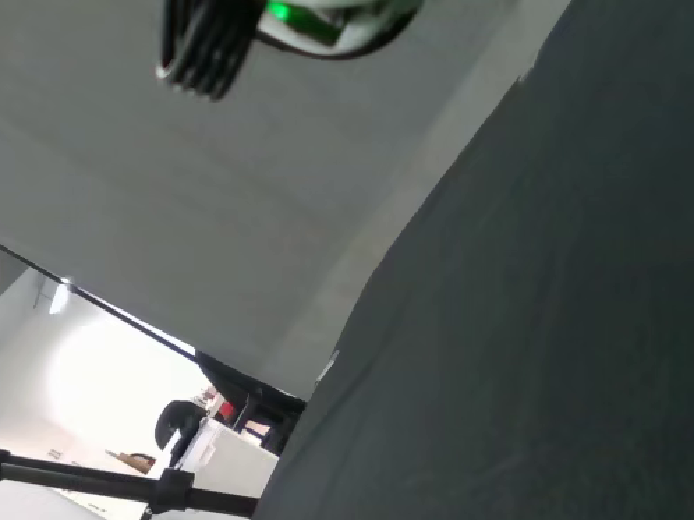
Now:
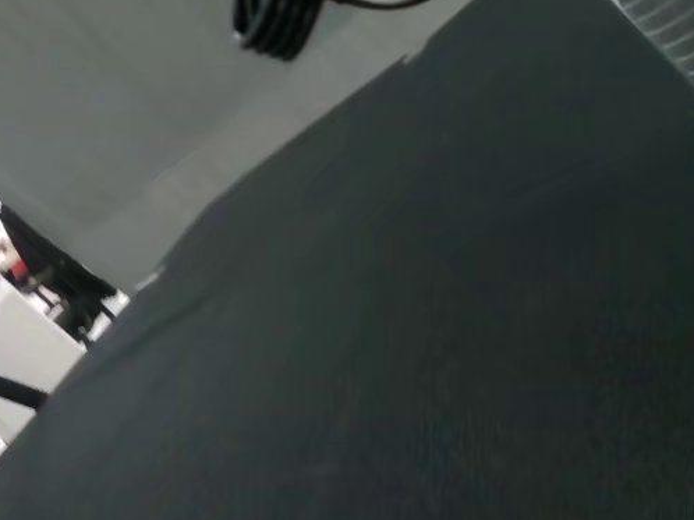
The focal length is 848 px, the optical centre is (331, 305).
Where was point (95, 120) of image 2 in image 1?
[255, 248]
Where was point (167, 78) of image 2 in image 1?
[309, 189]
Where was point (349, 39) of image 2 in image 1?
[468, 99]
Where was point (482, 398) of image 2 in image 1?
[659, 327]
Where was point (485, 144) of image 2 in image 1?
[609, 106]
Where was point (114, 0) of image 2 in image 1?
[246, 135]
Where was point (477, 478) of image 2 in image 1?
[671, 406]
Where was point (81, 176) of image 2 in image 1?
[255, 302]
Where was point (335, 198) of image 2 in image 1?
[476, 222]
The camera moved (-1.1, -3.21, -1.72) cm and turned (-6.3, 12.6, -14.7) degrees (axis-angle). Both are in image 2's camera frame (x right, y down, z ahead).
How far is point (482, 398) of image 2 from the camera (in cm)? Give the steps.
Same point in image 1: (659, 327)
Lens distortion: small
Corrected for the turn = (659, 327) rotated by (6.3, -12.6, 14.7) degrees = (456, 291)
Parallax in y = 291 − 398 = -107 px
Pixels from centre = 291 − 305 = -14 px
Depth = (focal length × move down − pixels from centre × move ahead) / parallax = (848 × (-3.21) − (-14) × (-1.72)) / (-107) = (-2722.08 − 24.08) / (-107) = -2746.16 / (-107) = 25.7 cm
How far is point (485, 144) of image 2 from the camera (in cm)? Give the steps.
Same point in image 1: (609, 106)
Lens distortion: small
Corrected for the turn = (609, 106) rotated by (6.3, -12.6, 14.7) degrees = (471, 71)
Parallax in y = 71 − 144 = -73 px
Pixels from centre = 71 − 305 = -234 px
Depth = (focal length × move down − pixels from centre × move ahead) / parallax = (848 × (-3.21) − (-234) × (-1.72)) / (-73) = (-2722.08 − 402.48) / (-73) = -3124.56 / (-73) = 42.8 cm
